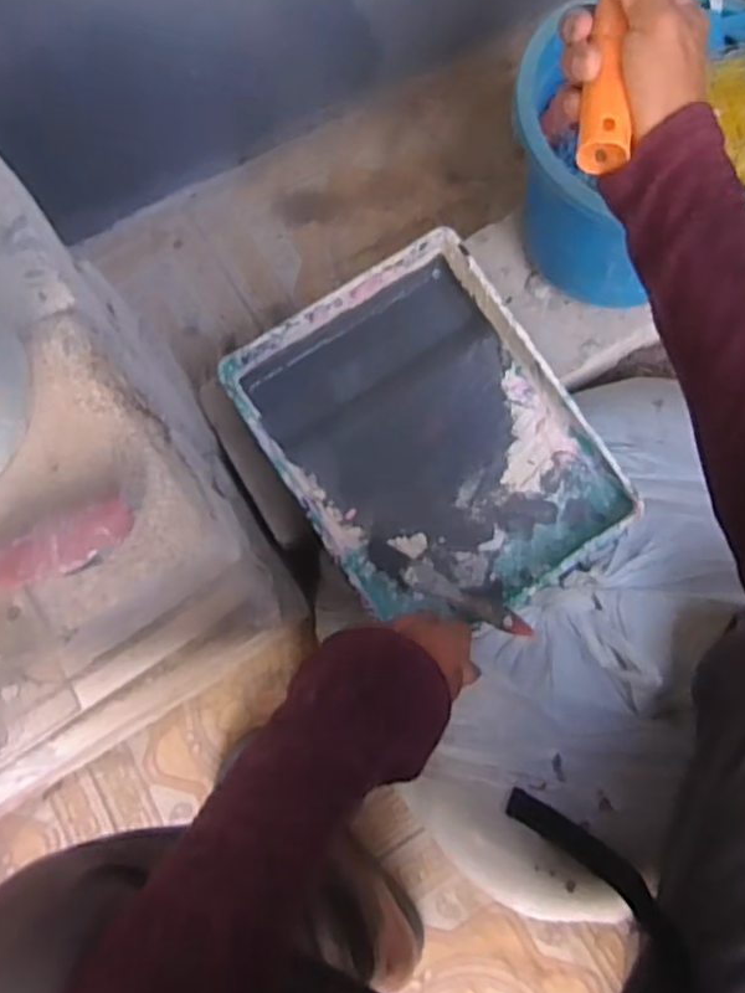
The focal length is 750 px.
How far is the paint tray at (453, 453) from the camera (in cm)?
75.0
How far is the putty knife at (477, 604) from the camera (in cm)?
71.1
